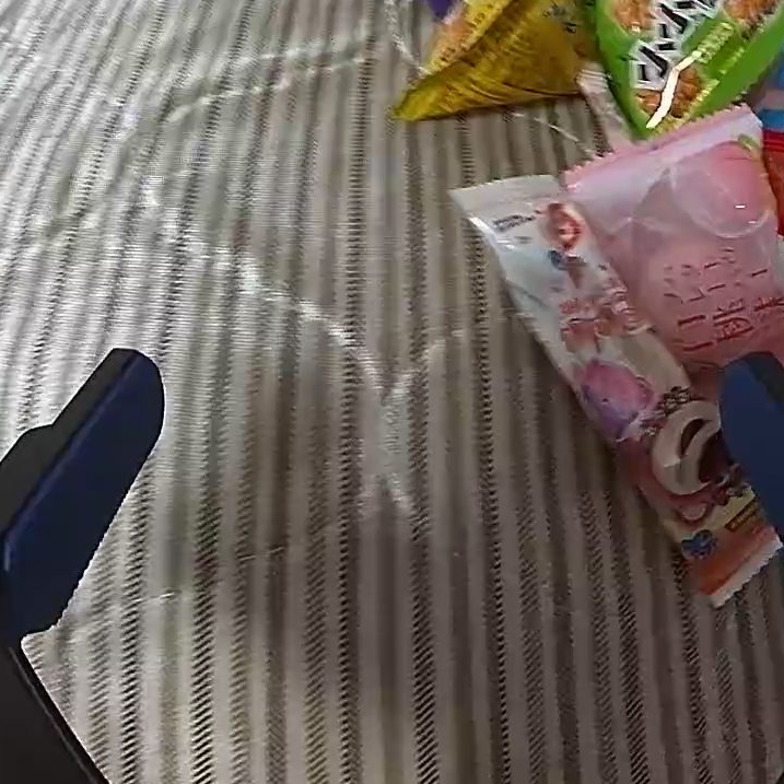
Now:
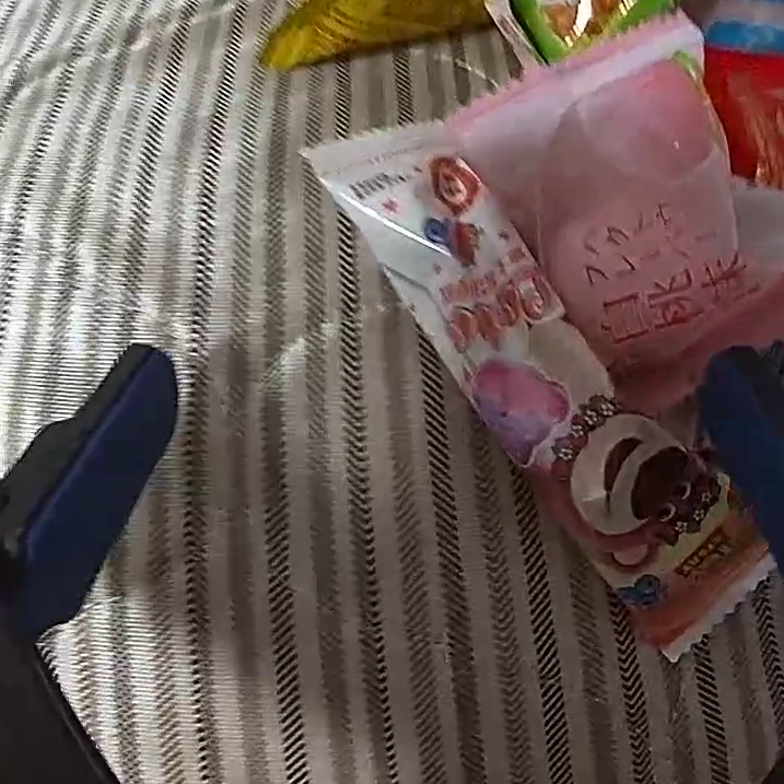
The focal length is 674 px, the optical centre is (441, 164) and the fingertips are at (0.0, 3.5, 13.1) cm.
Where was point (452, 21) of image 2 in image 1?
[551, 92]
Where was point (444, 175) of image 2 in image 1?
[556, 218]
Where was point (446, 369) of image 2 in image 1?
[554, 366]
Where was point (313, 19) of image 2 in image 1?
[445, 82]
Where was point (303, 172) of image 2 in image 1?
[439, 207]
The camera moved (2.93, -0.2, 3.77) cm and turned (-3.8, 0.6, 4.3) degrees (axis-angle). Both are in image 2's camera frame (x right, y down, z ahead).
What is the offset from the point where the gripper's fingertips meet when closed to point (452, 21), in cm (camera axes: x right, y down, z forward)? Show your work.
Same point in image 1: (551, 92)
Lens distortion: small
Corrected for the turn = (551, 92) rotated by (3.8, -0.6, -4.3) degrees = (537, 39)
Disparity in x = 537 - 452 = 85 px
Pixels from centre = 537 - 441 = 96 px
Depth = (focal length * move right - pixels from centre * move ahead) / disparity = (674 * 2.93 - 96 * 3.77) / 85 = (1974.82 - 361.92) / 85 = 1612.9 / 85 = 19.0 cm
Right of the camera = (x - centre x) * depth / focal length = (452 - 441) * 19.0 / 674 = 0.3 cm
Down from the camera = (y - centre y) * depth / focal length = (21 - 164) * 19.0 / 674 = -4.0 cm
From the fingertips = (right, down, depth) - fingertips = (0.3, -4.0, 19.0) - (0.0, 3.5, 13.1) = (0.3, -7.5, 5.9) cm
Would closing now pinch that exact spot? no
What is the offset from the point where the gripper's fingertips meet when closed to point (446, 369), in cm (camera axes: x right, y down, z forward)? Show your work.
Same point in image 1: (554, 366)
Lens distortion: small
Corrected for the turn = (554, 366) rotated by (3.8, -0.6, -4.3) degrees = (558, 309)
Disparity in x = 558 - 446 = 112 px
Pixels from centre = 558 - 441 = 117 px
Depth = (focal length * move right - pixels from centre * move ahead) / disparity = (674 * 2.93 - 117 * 3.77) / 112 = (1974.82 - 441.09) / 112 = 1533.73 / 112 = 13.7 cm
Right of the camera = (x - centre x) * depth / focal length = (446 - 441) * 13.7 / 674 = 0.1 cm
Down from the camera = (y - centre y) * depth / focal length = (369 - 164) * 13.7 / 674 = 4.2 cm
From the fingertips = (right, down, depth) - fingertips = (0.1, 4.2, 13.7) - (0.0, 3.5, 13.1) = (0.1, 0.7, 0.6) cm
Would closing now pinch that exact spot? yes
